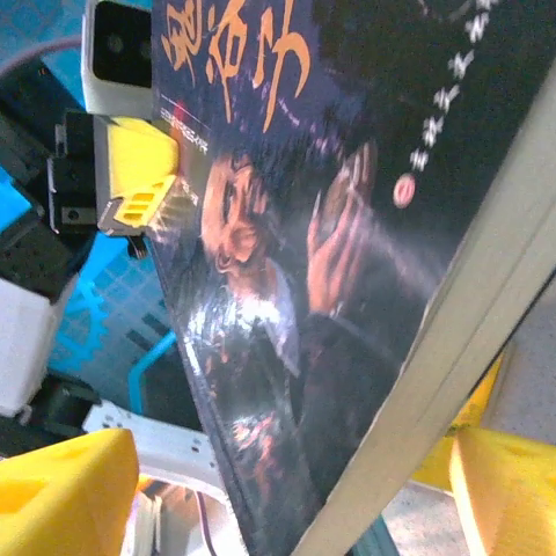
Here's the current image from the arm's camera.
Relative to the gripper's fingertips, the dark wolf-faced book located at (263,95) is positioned 0.3 inches left, 2.5 inches up and 2.4 inches forward.
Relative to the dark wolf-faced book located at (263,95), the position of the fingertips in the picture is lower.
